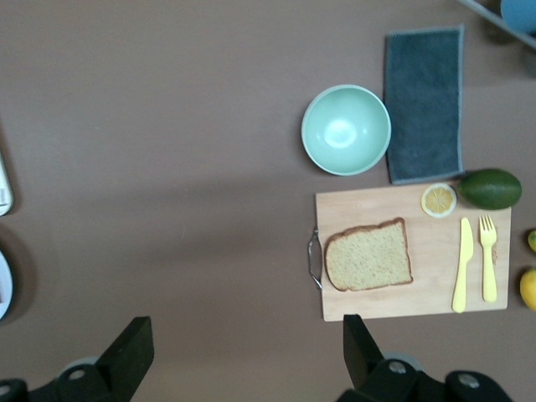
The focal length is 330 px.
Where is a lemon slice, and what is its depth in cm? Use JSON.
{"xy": [438, 201], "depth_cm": 54.3}
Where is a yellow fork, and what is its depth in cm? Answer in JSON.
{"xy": [488, 234], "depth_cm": 54.7}
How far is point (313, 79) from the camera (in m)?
0.53
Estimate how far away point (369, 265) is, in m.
0.57
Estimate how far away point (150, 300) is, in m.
0.60
